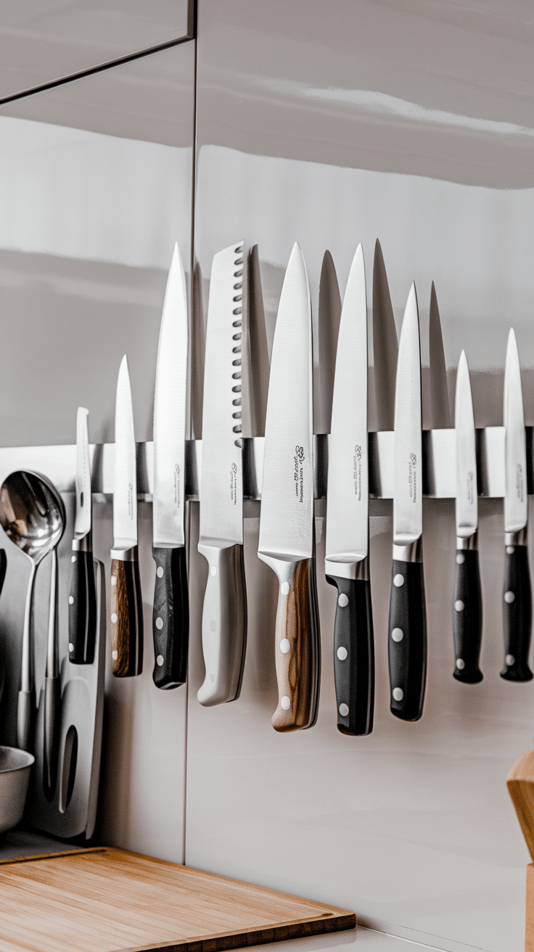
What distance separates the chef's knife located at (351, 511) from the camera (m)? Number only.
1.072
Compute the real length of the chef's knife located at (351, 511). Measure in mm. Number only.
330
